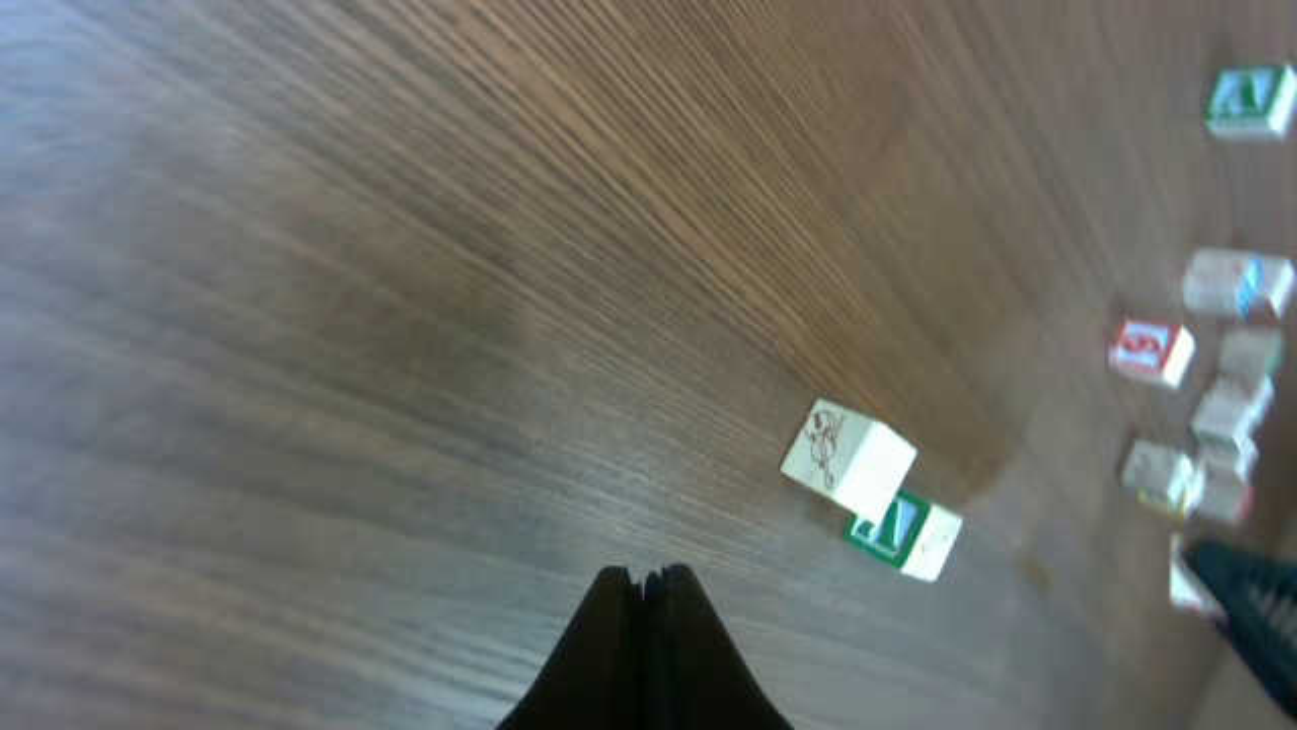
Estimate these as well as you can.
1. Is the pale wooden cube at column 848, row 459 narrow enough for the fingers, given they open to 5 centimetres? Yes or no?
Yes.
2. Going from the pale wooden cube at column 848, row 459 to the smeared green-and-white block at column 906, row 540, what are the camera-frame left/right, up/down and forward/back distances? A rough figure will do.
Right by 3 centimetres, down by 4 centimetres, forward by 3 centimetres.
